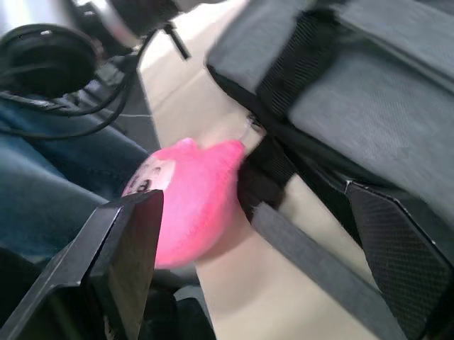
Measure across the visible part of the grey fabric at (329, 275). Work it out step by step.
True span ≈ 1.7 cm
Edge pixels: (320, 286), (340, 262)
Span in the image = sqrt((340 - 320)^2 + (286 - 262)^2) = 31 px
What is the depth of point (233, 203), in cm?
17.9
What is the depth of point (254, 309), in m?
0.176
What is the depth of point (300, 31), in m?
0.175
